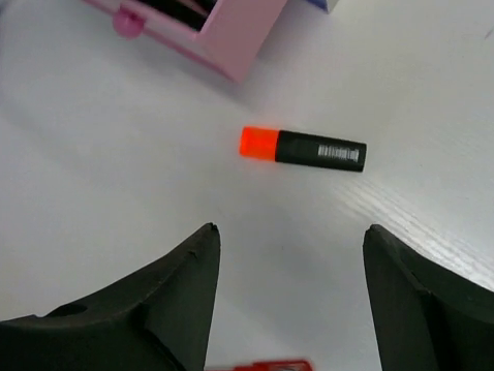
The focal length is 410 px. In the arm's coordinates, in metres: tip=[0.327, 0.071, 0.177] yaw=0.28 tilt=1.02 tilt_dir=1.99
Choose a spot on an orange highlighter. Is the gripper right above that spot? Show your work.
Orange highlighter: at (283, 146)
Spot straight below the gripper: (341, 237)
Gap right in the image ≈ -0.045 m
Gap up in the image ≈ 0.073 m
Image right, in the arm's axes = (cos(yaw), sin(yaw)) = (cos(0.28), sin(0.28)) = (0.961, 0.276)
Image up, in the arm's axes = (-sin(yaw), cos(yaw)) = (-0.276, 0.961)
Move = gap right × image right + gap up × image up = -0.045 × (0.961, 0.276) + 0.073 × (-0.276, 0.961) = (-0.063, 0.058) m
Goal = tip + move = (0.327, 0.071) + (-0.063, 0.058) = (0.264, 0.129) m
Length of the move = √((-0.063)² + 0.058²) = 0.086 m
Lined up (within 0.02 m)? 0.086 ≥ 0.02, so no
